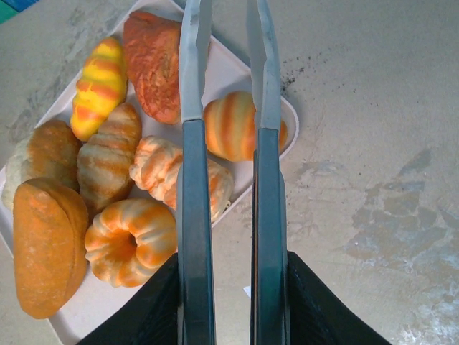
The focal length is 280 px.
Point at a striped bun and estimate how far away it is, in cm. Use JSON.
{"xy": [230, 130], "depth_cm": 25.3}
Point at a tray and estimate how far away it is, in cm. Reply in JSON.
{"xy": [237, 69], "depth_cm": 30.9}
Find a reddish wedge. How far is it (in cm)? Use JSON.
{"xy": [151, 61], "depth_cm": 29.3}
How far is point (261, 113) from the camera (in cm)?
9.3
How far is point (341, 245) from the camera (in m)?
0.263
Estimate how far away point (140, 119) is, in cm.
33.4
